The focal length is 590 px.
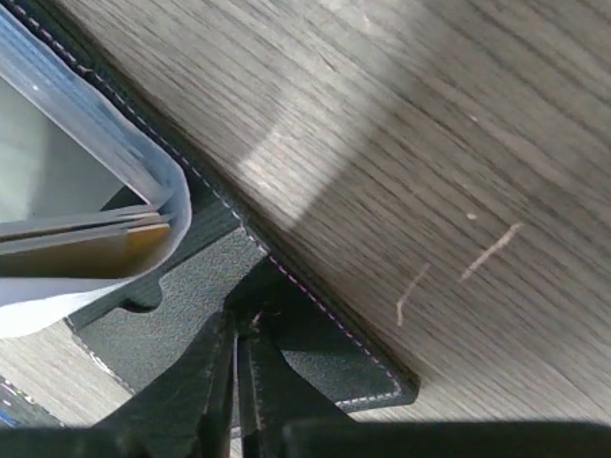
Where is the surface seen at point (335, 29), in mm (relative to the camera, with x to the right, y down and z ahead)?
(4, -29, 88)

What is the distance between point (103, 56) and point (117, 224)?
0.03 metres

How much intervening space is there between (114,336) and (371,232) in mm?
102

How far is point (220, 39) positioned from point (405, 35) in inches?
1.23

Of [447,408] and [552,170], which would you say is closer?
[552,170]

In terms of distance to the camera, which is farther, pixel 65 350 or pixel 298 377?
pixel 65 350

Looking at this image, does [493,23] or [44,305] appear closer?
[493,23]

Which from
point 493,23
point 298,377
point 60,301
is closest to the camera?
point 493,23

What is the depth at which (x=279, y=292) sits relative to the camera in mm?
130

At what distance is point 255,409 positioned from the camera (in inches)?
3.33

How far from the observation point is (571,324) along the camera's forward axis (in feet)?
0.35

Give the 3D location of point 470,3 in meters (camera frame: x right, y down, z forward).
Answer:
(0.021, -0.029, 0.078)

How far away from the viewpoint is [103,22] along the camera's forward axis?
105mm

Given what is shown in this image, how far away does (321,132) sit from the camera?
0.10 metres

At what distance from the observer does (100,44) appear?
10.9cm

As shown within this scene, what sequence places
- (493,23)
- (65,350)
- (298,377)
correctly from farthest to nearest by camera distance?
(65,350), (298,377), (493,23)

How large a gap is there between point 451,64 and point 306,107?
0.03 meters

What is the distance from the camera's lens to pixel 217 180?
0.393ft

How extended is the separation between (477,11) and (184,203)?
6.7 centimetres

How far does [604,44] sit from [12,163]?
4.79 inches

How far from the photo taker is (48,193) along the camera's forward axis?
136 millimetres

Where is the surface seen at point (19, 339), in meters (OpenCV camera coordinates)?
(-0.124, 0.048, 0.241)

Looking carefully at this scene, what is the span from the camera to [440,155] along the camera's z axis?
9.4cm
